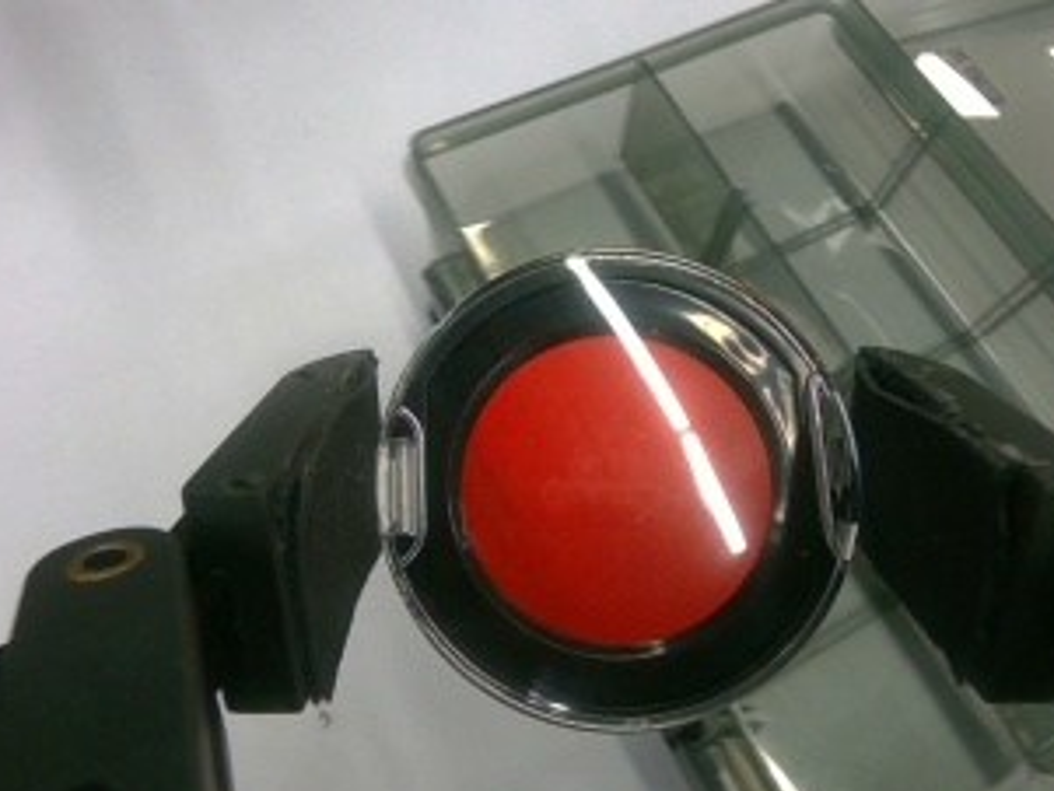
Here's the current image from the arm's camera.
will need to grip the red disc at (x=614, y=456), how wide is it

0.034 metres

